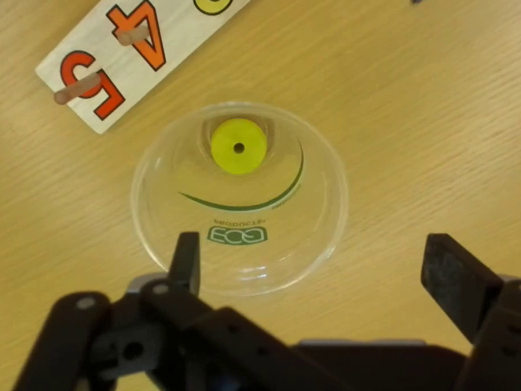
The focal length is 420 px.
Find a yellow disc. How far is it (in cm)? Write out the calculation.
Location: (239, 143)
Endpoints: (238, 118), (238, 174)
Apparent span = 174 − 118 = 56 px
True span ≈ 3.7 cm
Depth = focal length × true span ÷ apparent span = 420 × 3.7 ÷ 56 = 27.8 cm
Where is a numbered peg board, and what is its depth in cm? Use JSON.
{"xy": [183, 12], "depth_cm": 23.5}
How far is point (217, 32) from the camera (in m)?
0.250
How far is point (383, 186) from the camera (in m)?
0.294
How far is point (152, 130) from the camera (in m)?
0.277
